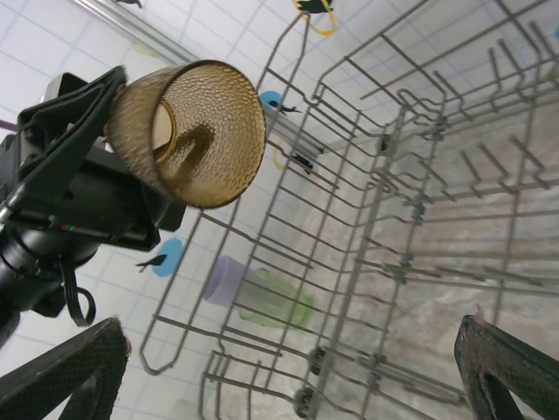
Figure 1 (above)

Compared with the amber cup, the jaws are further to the right in the image.
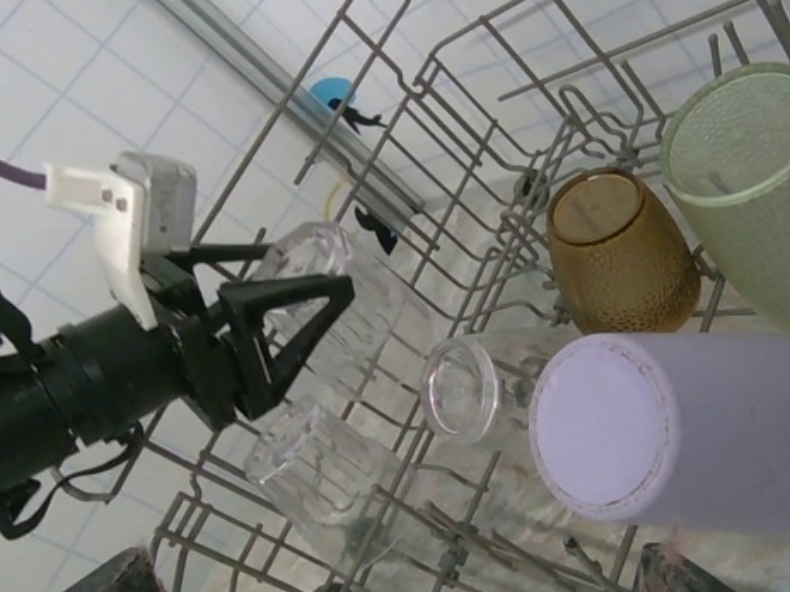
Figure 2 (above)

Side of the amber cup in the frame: right.
